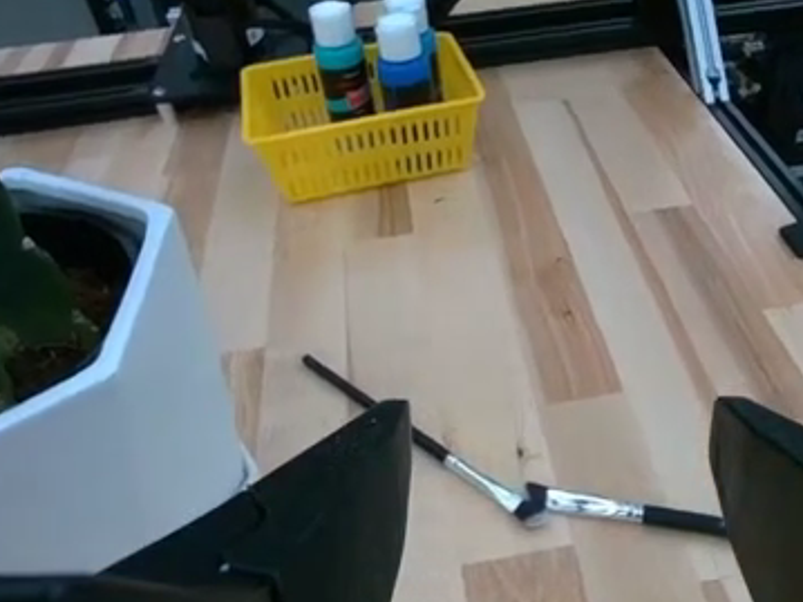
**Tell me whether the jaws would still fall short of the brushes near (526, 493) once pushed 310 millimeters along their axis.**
No

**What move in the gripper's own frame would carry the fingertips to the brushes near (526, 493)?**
Left by 3 millimeters, down by 127 millimeters and forward by 172 millimeters

